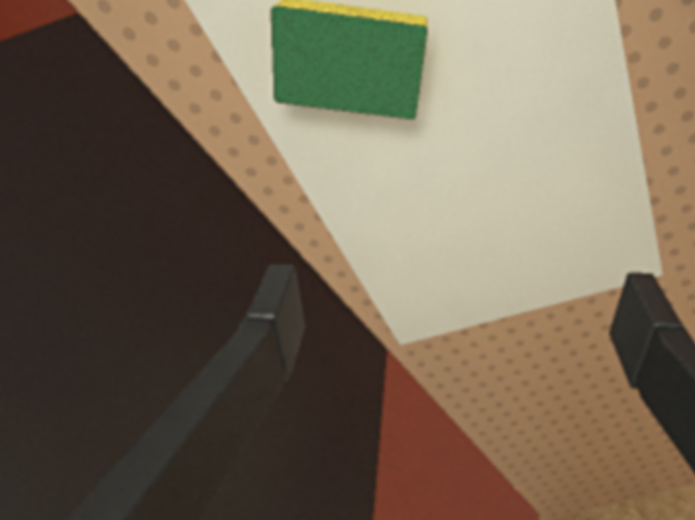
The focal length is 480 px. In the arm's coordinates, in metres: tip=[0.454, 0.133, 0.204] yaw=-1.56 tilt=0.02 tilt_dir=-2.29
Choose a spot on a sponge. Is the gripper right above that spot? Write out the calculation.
Sponge: pixel (348, 57)
Where the gripper would land: (438, 51)
Gap right in the picture ≈ -0.064 m
Gap up in the picture ≈ 0.005 m
Picture right, in the arm's axes = (cos(yaw), sin(yaw)) = (cos(-1.56), sin(-1.56)) = (0.011, -1.000)
Picture up, in the arm's axes = (-sin(yaw), cos(yaw)) = (1.000, 0.011)
Move = gap right × picture right + gap up × picture up = -0.064 × (0.011, -1.000) + 0.005 × (1.000, 0.011) = (0.004, 0.064) m
Target = tip + move = (0.454, 0.133) + (0.004, 0.064) = (0.458, 0.197) m
Distance to move = √(0.004² + 0.064²) = 0.064 m
Lined up (within 0.02 m)? 0.064 ≥ 0.02, so no
